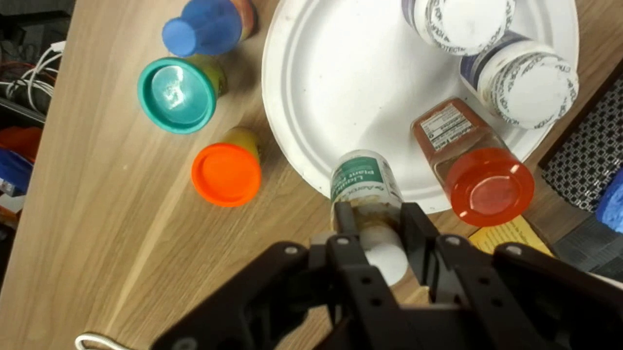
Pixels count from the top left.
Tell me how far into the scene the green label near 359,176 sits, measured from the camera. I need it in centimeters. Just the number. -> 19.8
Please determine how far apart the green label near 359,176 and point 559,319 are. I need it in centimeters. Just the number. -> 11.1
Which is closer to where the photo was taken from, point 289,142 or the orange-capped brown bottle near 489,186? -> orange-capped brown bottle near 489,186
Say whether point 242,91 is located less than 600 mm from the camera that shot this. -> yes
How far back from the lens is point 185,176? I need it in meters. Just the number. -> 0.329
